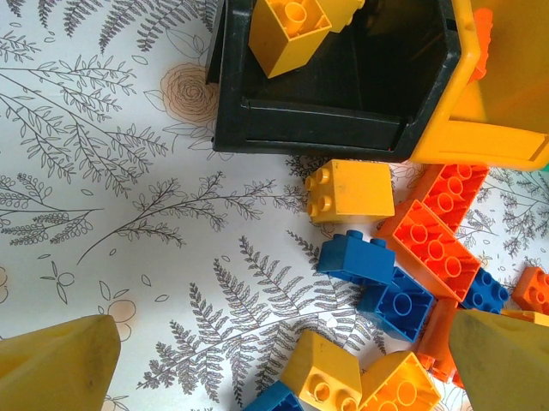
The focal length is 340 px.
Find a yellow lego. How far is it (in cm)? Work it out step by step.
Pixel: (350, 190)
Endpoints: (308, 191), (392, 191)
Size in the image = 392 - 308 = 84 px
Real size ≈ 4.9 cm
Distance from the camera = focal length · real size / size in the image = 340 · 4.9 / 84 = 19.8 cm
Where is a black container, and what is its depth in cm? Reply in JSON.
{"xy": [317, 128], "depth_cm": 17.5}
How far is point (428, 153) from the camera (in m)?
0.202
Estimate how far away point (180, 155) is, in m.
0.191
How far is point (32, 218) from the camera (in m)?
0.161
